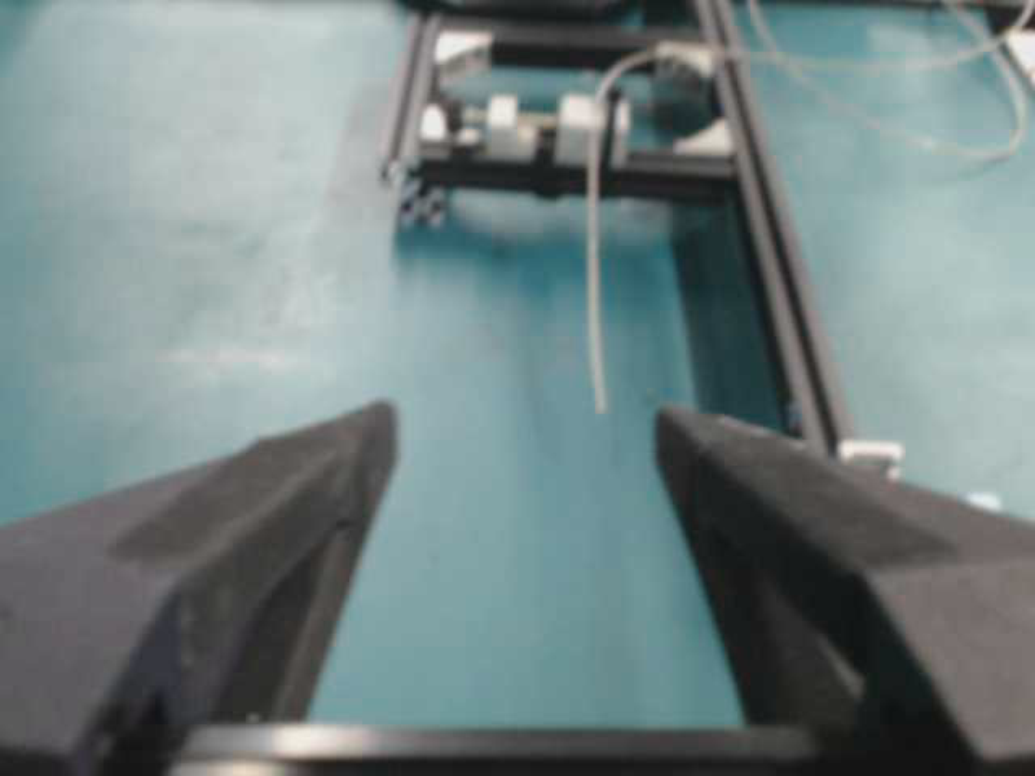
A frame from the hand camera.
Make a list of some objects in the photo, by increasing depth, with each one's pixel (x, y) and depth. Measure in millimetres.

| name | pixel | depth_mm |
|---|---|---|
| black aluminum frame | [814, 406] | 377 |
| white cable clamp | [579, 117] | 475 |
| white cable clamp | [508, 138] | 480 |
| white cable clamp | [434, 125] | 494 |
| white cable clamp | [713, 141] | 501 |
| white cable clamp | [458, 55] | 553 |
| white cable clamp | [694, 63] | 554 |
| white cable | [988, 44] | 652 |

